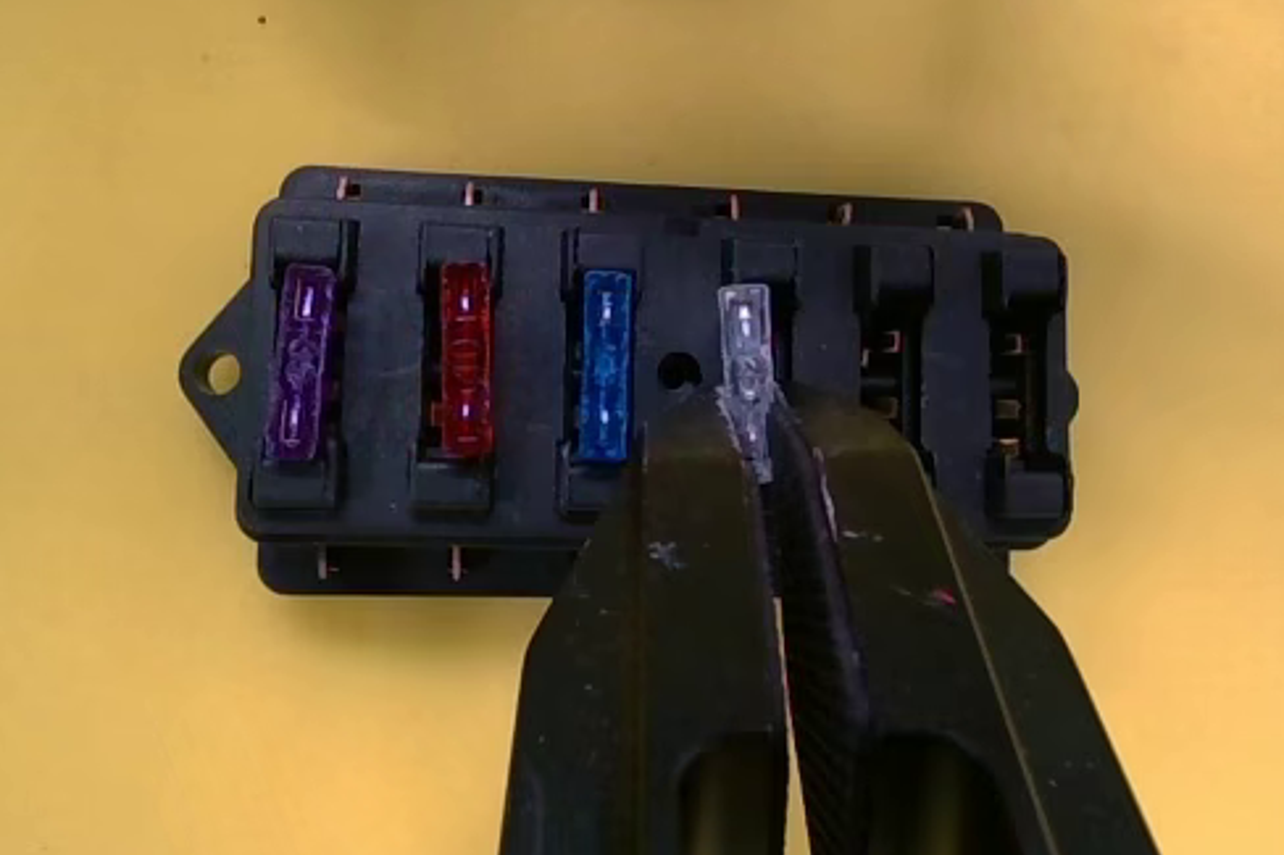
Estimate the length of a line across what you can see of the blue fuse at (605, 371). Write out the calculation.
Real size ≈ 2.0 cm
Edge pixels: (602, 464), (609, 270)
Size in the image = √((609 − 602)² + (464 − 270)²) = 194 px
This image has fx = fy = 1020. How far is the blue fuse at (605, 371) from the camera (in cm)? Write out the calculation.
Depth = focal length × real size ÷ size in the image = 1020 × 2.0 ÷ 194 = 10.5 cm
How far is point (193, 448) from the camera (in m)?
0.126
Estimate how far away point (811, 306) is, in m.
0.112
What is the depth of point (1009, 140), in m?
0.146
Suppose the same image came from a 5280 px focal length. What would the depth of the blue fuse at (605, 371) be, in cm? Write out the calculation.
Depth = focal length × real size ÷ size in the image = 5280 × 2.0 ÷ 194 = 54.4 cm
